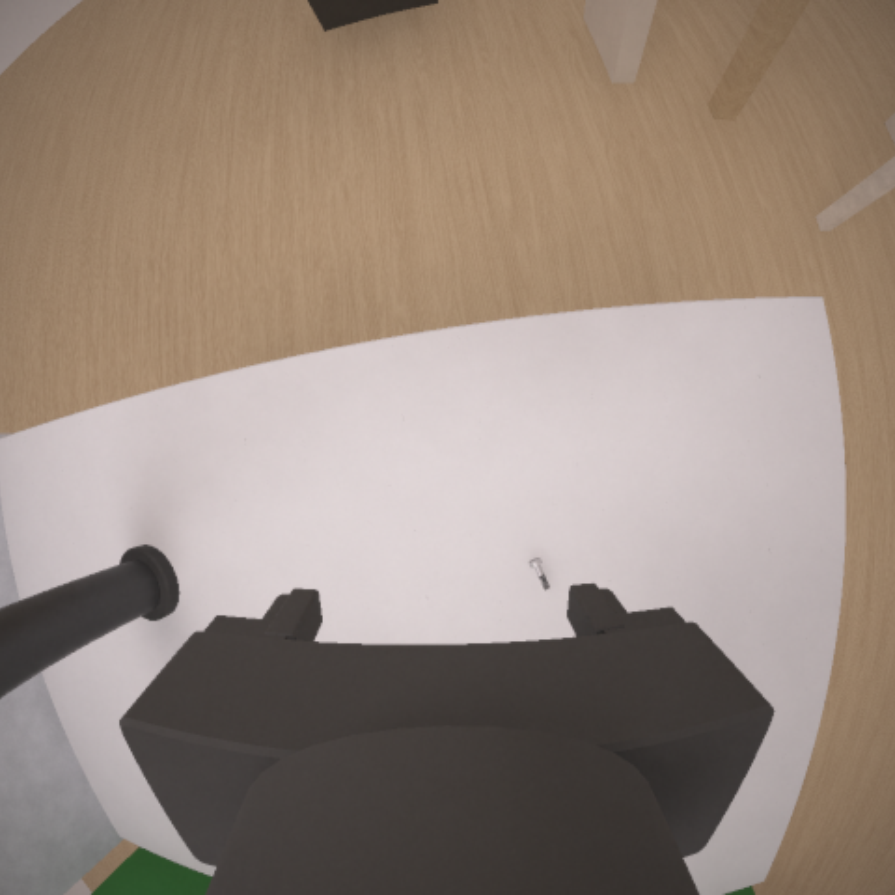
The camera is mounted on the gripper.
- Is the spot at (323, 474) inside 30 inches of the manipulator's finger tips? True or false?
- true
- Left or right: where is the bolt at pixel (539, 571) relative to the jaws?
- right
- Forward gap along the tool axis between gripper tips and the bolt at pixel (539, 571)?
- 9.2 inches
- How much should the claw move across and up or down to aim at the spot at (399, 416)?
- left 1.4 inches, up 1.1 inches
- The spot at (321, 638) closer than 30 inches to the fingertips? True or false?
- true
